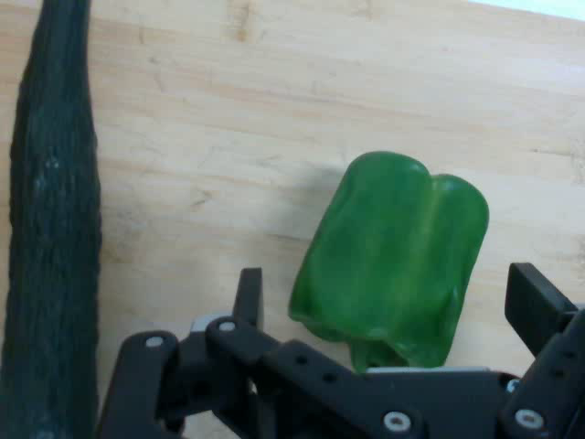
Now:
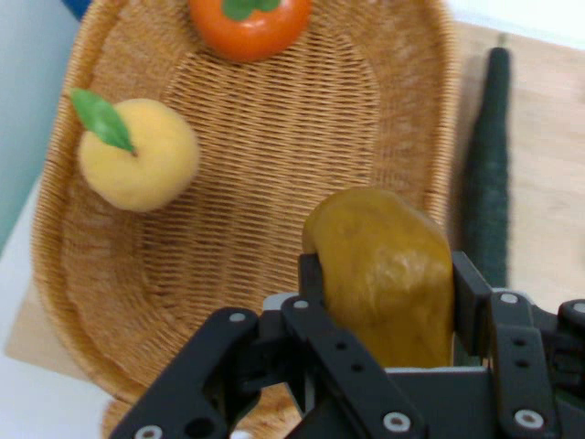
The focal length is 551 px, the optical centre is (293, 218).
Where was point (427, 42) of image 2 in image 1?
out of view
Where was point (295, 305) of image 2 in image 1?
on the gripper
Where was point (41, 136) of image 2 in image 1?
out of view
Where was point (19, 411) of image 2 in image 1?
out of view
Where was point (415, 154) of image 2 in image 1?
out of view
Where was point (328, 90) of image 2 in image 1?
out of view
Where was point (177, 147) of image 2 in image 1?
out of view
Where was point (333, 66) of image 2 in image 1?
out of view
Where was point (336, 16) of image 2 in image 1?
out of view
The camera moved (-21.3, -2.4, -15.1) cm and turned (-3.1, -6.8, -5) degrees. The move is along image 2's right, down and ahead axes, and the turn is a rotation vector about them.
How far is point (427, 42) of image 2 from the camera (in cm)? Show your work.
In image 1: out of view, so can't triangulate
Depth ≈ 39.2 cm
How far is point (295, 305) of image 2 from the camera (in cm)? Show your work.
In image 1: it moves with the camera, so can't triangulate
Depth ≈ 14.7 cm
